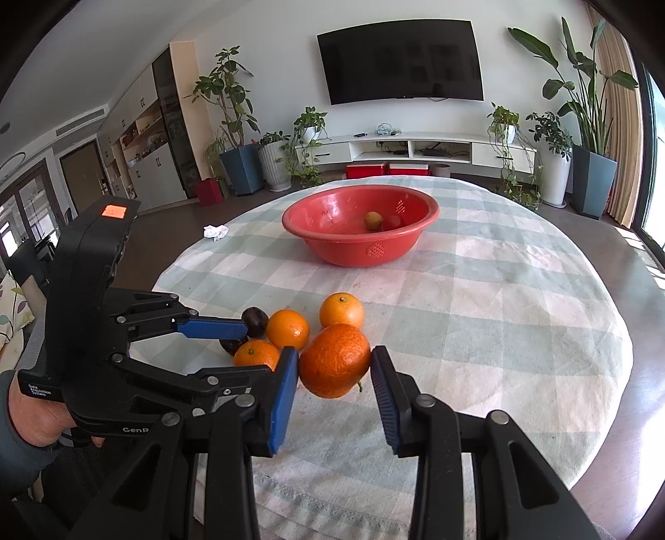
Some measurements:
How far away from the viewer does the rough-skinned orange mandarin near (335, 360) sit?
10.8 centimetres

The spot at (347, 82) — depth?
168.6 centimetres

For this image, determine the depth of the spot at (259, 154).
213.9 centimetres

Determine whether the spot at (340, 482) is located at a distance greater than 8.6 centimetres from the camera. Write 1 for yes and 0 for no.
1

